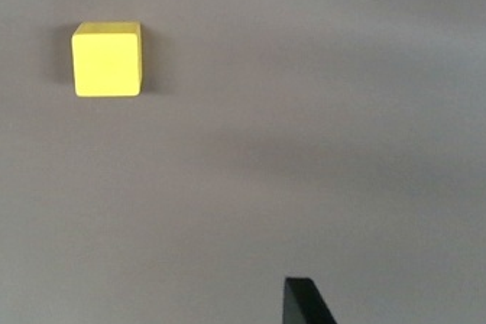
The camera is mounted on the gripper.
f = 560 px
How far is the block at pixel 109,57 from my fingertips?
The block at pixel 109,57 lies roughly 10.7 inches from the fingertips.

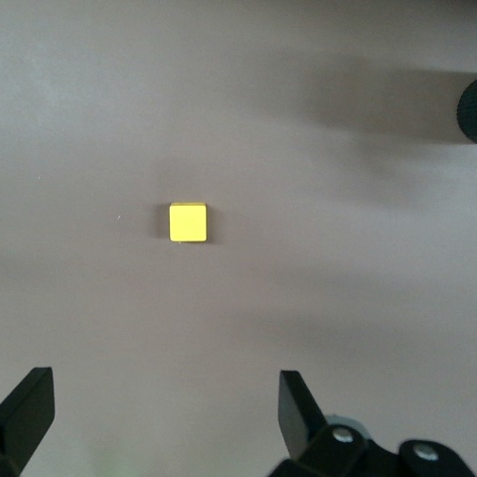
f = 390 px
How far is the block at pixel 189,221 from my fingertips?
The block at pixel 189,221 lies roughly 14.6 inches from the fingertips.

